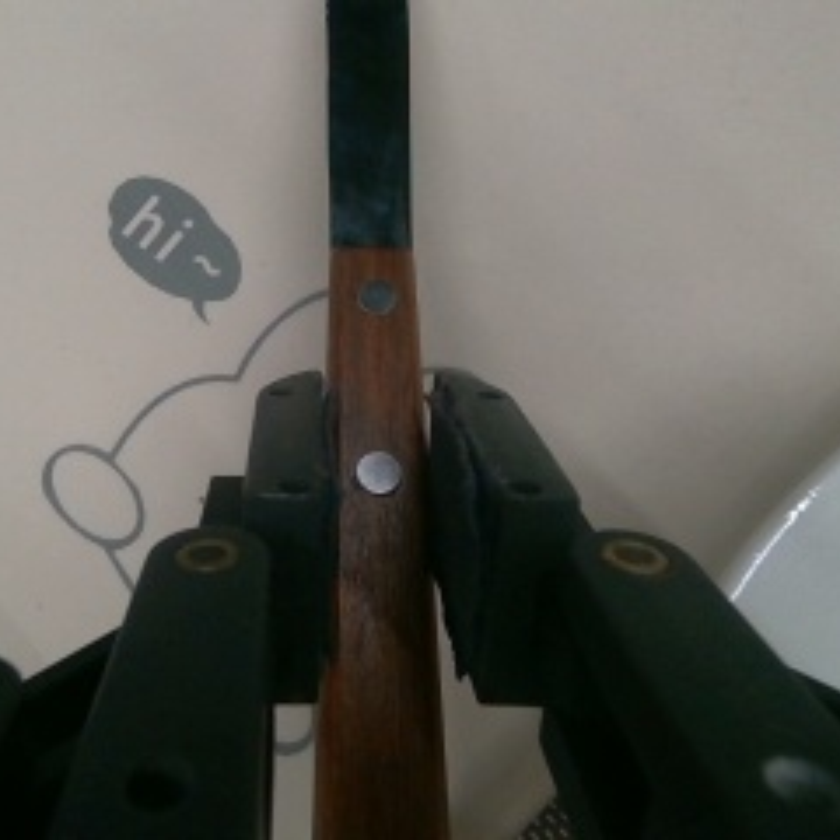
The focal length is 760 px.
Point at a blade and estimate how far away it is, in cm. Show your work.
Position in the image: (365, 75)
Endpoints: (330, 124), (407, 124)
Size in the image = 407 - 330 = 77 px
Real size ≈ 1.2 cm
Distance from the camera = focal length · real size / size in the image = 760 · 1.2 / 77 = 11.8 cm
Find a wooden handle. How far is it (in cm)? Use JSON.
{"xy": [383, 775], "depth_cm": 8.5}
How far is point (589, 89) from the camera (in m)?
0.146
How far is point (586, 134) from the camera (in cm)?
14.5
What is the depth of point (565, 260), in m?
0.140
